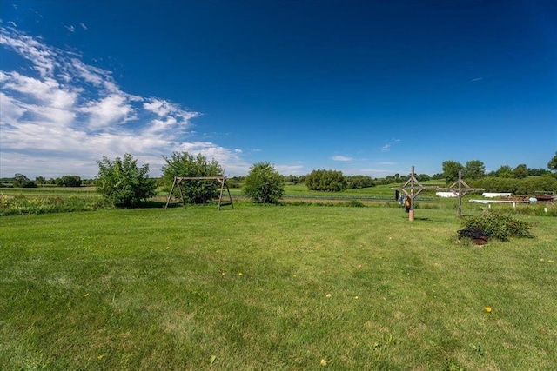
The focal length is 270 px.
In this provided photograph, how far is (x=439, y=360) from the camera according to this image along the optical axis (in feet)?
10.1

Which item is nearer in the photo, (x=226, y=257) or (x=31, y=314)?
(x=31, y=314)

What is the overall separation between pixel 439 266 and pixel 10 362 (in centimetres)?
760

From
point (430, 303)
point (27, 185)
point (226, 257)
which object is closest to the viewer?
point (430, 303)

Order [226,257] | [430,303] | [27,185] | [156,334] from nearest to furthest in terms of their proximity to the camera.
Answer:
[156,334] → [430,303] → [226,257] → [27,185]

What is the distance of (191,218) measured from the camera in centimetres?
1470

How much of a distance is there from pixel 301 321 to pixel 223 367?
4.30 ft

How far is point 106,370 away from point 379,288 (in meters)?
4.32

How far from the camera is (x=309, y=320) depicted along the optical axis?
12.7ft

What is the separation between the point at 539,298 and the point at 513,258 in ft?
9.59

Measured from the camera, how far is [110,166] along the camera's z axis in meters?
20.6

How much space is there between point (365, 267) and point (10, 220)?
57.5ft

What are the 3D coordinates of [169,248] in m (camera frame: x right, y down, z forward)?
(-3.17, 1.82, 7.79)

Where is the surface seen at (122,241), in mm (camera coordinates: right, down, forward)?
(-4964, 1770, 8523)

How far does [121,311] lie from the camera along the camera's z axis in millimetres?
4051

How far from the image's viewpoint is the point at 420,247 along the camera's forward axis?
830 centimetres

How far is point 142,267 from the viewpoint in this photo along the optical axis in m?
6.00

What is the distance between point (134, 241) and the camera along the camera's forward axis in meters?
8.53

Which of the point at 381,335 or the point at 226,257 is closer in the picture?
the point at 381,335

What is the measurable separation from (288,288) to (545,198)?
47.4 m

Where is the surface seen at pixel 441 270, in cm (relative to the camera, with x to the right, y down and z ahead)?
(370, 193, 607)

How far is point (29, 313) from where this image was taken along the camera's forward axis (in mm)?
3912

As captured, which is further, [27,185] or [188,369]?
[27,185]
